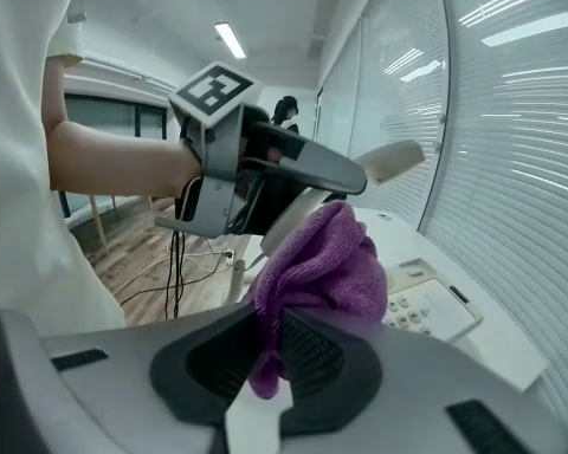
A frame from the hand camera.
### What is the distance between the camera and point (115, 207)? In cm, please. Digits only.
211.6

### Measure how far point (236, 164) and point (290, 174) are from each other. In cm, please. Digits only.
4.3

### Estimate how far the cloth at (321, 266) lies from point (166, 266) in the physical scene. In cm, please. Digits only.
172.3

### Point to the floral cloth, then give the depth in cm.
not found

